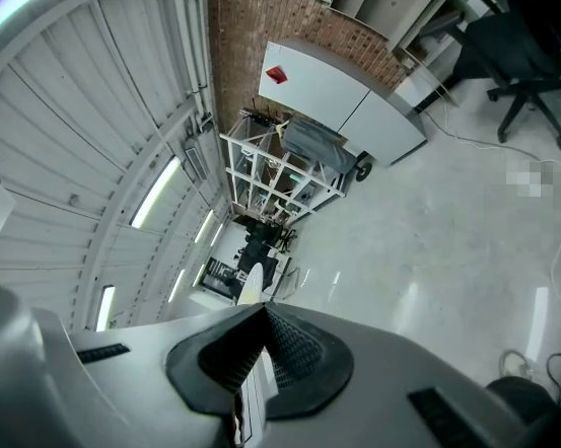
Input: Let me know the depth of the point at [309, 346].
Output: 6 cm.
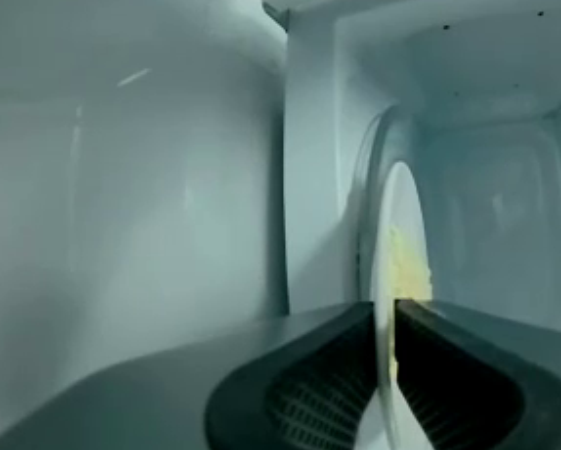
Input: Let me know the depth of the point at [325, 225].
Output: 13 cm.
